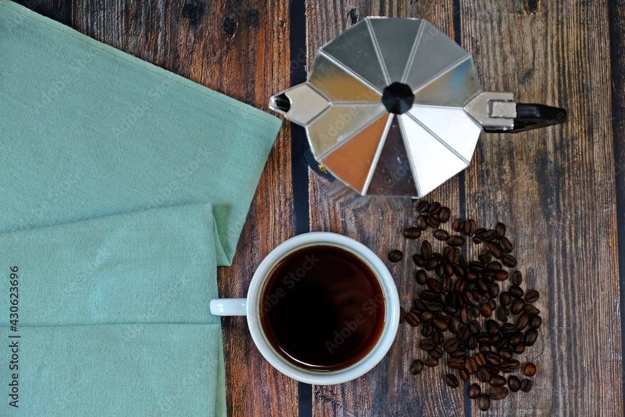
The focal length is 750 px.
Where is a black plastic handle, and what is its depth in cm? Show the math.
Pixel: (533, 118)
Endpoints: (484, 129), (565, 110)
Apparent size = sqrt((565 - 484)^2 + (129 - 110)^2) = 83 px
Actual size ≈ 4.6 cm
Depth = focal length * actual size / apparent size = 750 * 4.6 / 83 = 41.6 cm
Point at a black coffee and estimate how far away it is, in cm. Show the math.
Pixel: (322, 308)
Endpoints: (280, 262), (364, 356)
Apparent size = sqrt((364 - 280)^2 + (356 - 262)^2) = 126 px
Actual size ≈ 7.8 cm
Depth = focal length * actual size / apparent size = 750 * 7.8 / 126 = 46.4 cm
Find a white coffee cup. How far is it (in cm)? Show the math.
Pixel: (255, 297)
Endpoints: (210, 301), (398, 316)
Apparent size = sqrt((398 - 210)^2 + (316 - 301)^2) = 189 px
Actual size ≈ 11.0 cm
Depth = focal length * actual size / apparent size = 750 * 11.0 / 189 = 43.7 cm
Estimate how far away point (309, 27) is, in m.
0.493
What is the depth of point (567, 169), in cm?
49.7
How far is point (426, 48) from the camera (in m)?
0.407
